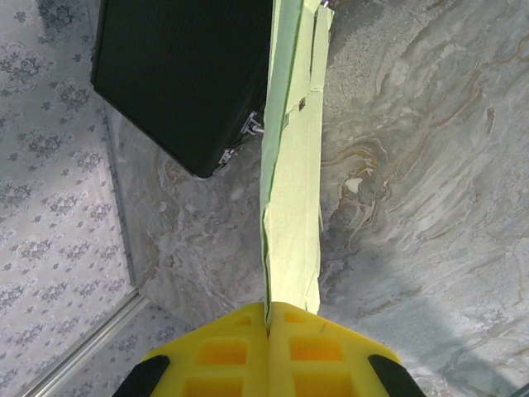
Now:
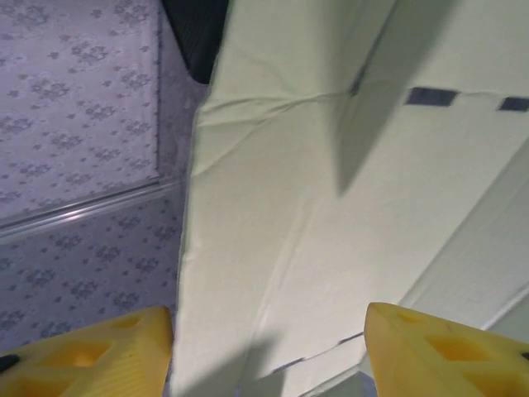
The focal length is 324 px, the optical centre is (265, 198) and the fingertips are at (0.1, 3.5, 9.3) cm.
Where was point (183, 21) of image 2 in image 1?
[174, 140]
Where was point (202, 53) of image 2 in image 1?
[202, 156]
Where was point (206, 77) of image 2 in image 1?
[211, 172]
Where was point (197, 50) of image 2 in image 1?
[197, 156]
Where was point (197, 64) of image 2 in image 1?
[198, 166]
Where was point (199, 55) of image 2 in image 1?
[200, 159]
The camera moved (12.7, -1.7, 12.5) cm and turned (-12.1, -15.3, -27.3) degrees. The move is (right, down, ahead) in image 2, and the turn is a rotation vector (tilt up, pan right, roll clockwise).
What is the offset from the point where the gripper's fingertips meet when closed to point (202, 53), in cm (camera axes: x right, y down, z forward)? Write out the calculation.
Match in image 1: (202, 156)
Lens distortion: small
Without the rotation = (202, 156) rotated by (12.1, 15.3, 27.3) degrees = (330, 81)
Parallax in x = 330 - 202 = 128 px
Pixels from centre = 330 - 265 = 65 px
Depth = (focal length * move right - pixels from centre * move ahead) / parallax = (324 * 12.7 - 65 * 12.5) / 128 = (4114.8 - 812.5) / 128 = 3302.3 / 128 = 25.8 cm
Right of the camera ~ -5.0 cm
Down from the camera ~ -11.7 cm
Offset = (right, down, depth) - fingertips = (-5.0, -11.7, 25.8) - (0.1, 3.5, 9.3) = (-5.1, -15.2, 16.5) cm
Between the fingers? no
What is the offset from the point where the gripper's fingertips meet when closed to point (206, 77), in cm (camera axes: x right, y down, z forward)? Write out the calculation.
Match in image 1: (211, 172)
Lens distortion: small
Without the rotation = (211, 172) rotated by (12.1, 15.3, 27.3) degrees = (330, 101)
Parallax in x = 330 - 206 = 124 px
Pixels from centre = 330 - 265 = 65 px
Depth = (focal length * move right - pixels from centre * move ahead) / parallax = (324 * 12.7 - 65 * 12.5) / 124 = (4114.8 - 812.5) / 124 = 3302.3 / 124 = 26.6 cm
Right of the camera = (x - centre x) * depth / focal length = (206 - 265) * 26.6 / 324 = -4.8 cm
Down from the camera = (y - centre y) * depth / focal length = (77 - 198) * 26.6 / 324 = -9.9 cm
Offset = (right, down, depth) - fingertips = (-4.8, -9.9, 26.6) - (0.1, 3.5, 9.3) = (-4.9, -13.4, 17.3) cm
Between the fingers? no
